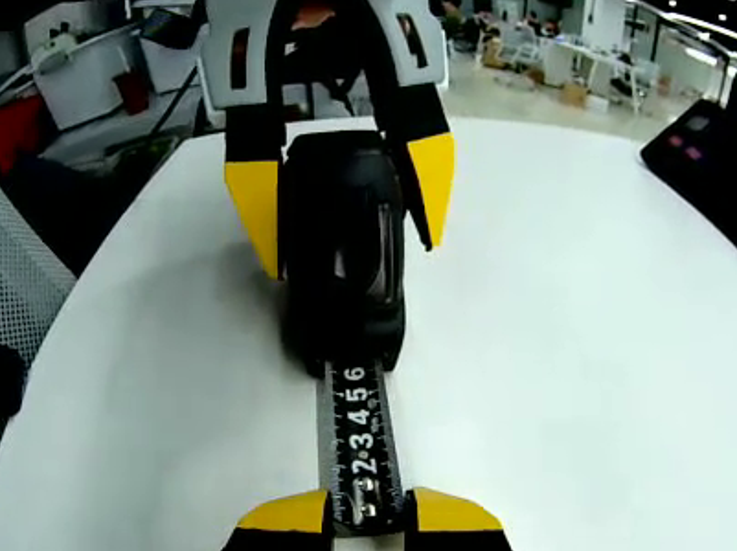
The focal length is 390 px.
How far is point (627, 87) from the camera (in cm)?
307.4
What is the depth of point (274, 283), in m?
0.218
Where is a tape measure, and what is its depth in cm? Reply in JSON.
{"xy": [362, 482], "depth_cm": 12.1}
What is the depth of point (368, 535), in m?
0.112
